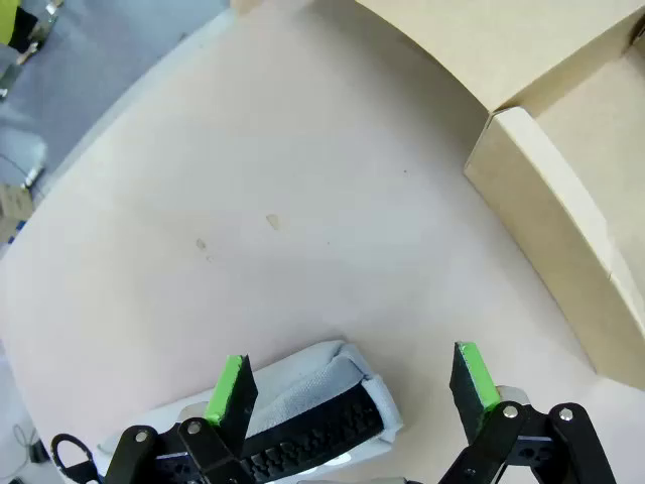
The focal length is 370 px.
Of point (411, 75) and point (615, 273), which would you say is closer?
point (615, 273)

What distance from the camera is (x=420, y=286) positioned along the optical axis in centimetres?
23.6

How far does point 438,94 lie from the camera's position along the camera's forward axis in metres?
0.250

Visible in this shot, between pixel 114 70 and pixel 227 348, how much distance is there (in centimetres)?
182.0

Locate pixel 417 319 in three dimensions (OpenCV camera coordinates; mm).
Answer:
(62, 47, 234)

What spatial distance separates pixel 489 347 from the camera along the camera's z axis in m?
0.222

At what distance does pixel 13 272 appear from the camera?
30.8 centimetres

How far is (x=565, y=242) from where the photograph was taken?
160mm

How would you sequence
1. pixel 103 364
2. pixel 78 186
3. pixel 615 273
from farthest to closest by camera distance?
pixel 78 186
pixel 103 364
pixel 615 273

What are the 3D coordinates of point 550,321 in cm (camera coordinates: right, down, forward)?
(15.7, 5.1, 21.5)

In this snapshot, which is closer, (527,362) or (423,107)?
(527,362)

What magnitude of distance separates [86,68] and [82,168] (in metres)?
1.842

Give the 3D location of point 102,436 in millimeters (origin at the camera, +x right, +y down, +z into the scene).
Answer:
(-205, 174, 263)

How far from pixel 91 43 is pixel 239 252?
7.038 ft

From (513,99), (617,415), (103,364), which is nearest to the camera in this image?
(513,99)

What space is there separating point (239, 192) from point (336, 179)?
73 mm

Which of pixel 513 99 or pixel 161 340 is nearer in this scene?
pixel 513 99

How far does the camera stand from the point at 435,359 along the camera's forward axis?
0.747ft

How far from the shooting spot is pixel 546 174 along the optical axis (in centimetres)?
14.7

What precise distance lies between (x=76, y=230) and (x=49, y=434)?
22.5 centimetres

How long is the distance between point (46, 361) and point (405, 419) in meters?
0.343

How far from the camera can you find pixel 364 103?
260 millimetres

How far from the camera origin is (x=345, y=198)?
253 millimetres
